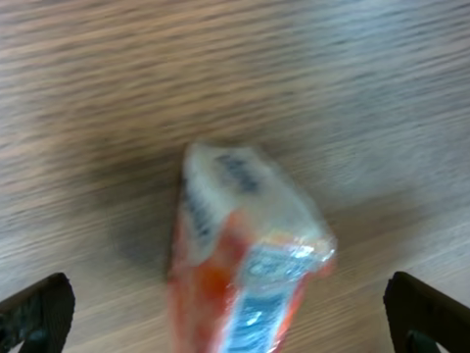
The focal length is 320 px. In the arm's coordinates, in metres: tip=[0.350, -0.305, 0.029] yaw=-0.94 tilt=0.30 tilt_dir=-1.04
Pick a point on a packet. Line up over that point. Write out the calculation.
Packet: pixel (255, 239)
Spot straight below the gripper: (227, 290)
Error right in the picture ~ 0.003 m
Error up in the picture ~ 0.029 m
Picture right, in the arm's axes = (cos(yaw), sin(yaw)) = (cos(-0.94), sin(-0.94)) = (0.590, -0.808)
Picture up, in the arm's axes = (-sin(yaw), cos(yaw)) = (0.808, 0.590)
Move = error right * picture right + error up * picture up = 0.003 * (0.590, -0.808) + 0.029 * (0.808, 0.590) = (0.025, 0.015) m
New position = tip + move = (0.350, -0.305) + (0.025, 0.015) = (0.375, -0.290) m
Distance to move = sqrt(0.025**2 + 0.015**2) = 0.029 m
Lined up before the move (within 0.02 m)? 0.029 >= 0.02, so no
